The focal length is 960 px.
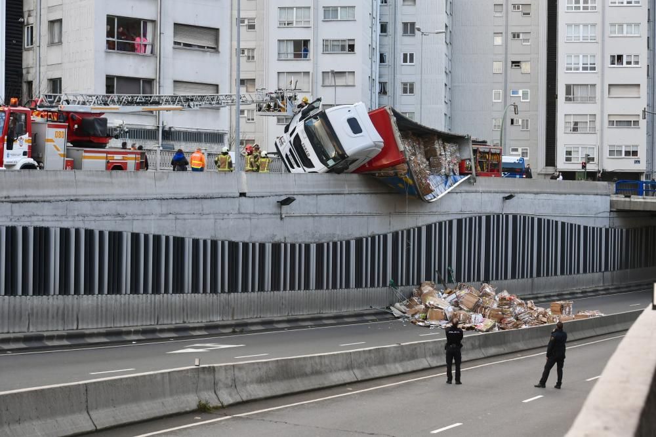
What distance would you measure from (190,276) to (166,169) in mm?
10628

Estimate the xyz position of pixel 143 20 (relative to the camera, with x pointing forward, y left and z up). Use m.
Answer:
(55.12, 10.53, 11.33)

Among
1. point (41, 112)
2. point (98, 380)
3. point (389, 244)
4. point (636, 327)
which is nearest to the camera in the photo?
point (636, 327)

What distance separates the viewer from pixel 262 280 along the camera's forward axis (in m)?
34.2

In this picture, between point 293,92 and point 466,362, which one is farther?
point 293,92

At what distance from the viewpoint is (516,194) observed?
159 feet

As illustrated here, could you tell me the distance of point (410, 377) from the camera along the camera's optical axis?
2338 centimetres

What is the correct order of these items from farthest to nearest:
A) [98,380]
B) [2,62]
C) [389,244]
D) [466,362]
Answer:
1. [2,62]
2. [389,244]
3. [466,362]
4. [98,380]

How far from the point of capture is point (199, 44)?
57.2m

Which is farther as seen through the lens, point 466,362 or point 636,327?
point 466,362

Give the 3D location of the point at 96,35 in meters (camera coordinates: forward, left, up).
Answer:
(52.88, 12.72, 10.04)

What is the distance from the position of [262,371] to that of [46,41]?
42199mm

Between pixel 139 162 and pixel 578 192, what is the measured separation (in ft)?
90.6

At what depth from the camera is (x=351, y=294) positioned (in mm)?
38156

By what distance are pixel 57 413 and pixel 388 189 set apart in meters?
27.1

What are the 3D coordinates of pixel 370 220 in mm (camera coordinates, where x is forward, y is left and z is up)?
(39406, -1757, -80)

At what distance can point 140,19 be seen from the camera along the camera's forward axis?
2163 inches

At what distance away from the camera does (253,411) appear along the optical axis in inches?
680

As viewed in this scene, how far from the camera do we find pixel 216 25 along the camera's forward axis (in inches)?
2277

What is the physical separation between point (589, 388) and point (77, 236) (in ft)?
48.0

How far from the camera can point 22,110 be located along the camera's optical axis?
2980 centimetres

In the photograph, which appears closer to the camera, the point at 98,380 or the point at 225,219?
the point at 98,380

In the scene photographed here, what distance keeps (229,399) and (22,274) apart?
1076 centimetres
